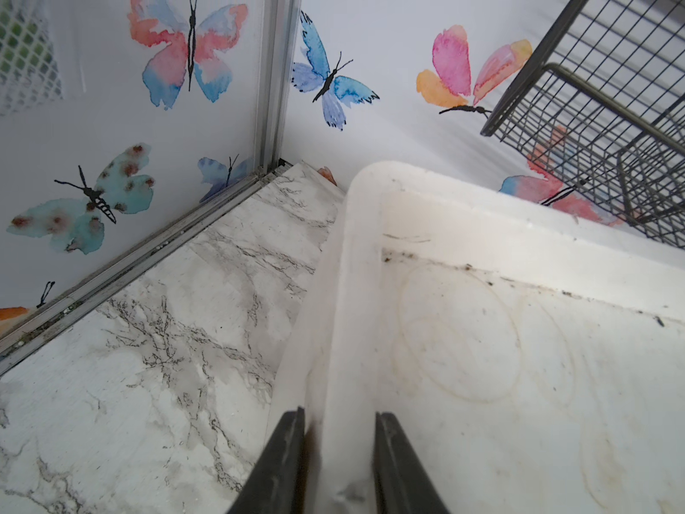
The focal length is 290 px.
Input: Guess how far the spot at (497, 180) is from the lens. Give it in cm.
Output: 38.9cm or so.
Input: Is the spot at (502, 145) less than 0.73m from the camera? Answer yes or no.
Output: yes
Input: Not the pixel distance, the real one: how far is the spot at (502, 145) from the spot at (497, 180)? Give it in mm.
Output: I get 44mm.
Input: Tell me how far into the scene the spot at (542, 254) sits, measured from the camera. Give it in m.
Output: Estimated at 0.137m.
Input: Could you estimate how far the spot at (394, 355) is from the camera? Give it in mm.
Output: Somewhere near 117mm.
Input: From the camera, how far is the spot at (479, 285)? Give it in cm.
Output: 14.3cm, roughly.
